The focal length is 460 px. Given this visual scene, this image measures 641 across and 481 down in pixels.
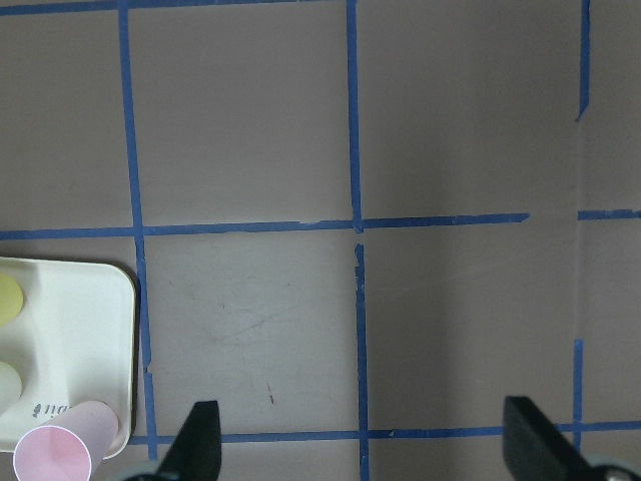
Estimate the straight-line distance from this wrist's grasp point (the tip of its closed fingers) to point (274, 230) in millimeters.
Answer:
360

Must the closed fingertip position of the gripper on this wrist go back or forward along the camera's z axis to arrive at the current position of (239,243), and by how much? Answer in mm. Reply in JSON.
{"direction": "forward", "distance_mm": 349}

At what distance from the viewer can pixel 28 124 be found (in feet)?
1.640

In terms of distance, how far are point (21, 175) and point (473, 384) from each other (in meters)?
0.549

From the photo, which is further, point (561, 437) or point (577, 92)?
point (577, 92)

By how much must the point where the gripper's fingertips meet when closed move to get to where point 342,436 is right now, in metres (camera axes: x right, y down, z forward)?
(0.009, 0.163, 0.369)

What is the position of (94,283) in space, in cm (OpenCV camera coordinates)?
(-25.2, 4.5, 51.3)

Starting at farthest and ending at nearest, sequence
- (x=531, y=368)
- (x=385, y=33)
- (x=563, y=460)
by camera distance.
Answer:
1. (x=531, y=368)
2. (x=385, y=33)
3. (x=563, y=460)

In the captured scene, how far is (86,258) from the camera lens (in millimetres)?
513

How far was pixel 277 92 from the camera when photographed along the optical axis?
0.494 m

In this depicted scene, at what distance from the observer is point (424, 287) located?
0.512 m

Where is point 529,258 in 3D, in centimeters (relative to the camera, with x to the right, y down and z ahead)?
(22.5, 1.7, 50.7)

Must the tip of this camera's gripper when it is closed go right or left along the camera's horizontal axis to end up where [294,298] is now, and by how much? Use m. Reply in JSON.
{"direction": "left", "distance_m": 0.044}

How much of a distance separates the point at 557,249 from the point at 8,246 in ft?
1.982

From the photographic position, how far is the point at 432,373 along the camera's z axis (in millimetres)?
521

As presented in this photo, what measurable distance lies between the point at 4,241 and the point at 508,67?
0.578 metres

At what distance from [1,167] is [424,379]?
20.51 inches

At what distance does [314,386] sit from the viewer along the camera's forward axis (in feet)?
1.719

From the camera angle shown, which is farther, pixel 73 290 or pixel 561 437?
pixel 73 290

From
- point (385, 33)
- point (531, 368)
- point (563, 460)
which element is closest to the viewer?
point (563, 460)

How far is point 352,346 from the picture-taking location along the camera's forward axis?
1.703 ft

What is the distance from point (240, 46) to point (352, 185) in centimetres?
18.8

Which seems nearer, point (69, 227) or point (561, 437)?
point (561, 437)

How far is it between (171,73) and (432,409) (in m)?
0.466

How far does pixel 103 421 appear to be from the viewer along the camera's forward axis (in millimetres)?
496

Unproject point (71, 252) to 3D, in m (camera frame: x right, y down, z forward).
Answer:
(-0.278, 0.011, 0.513)

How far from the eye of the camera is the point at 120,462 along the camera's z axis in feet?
1.753
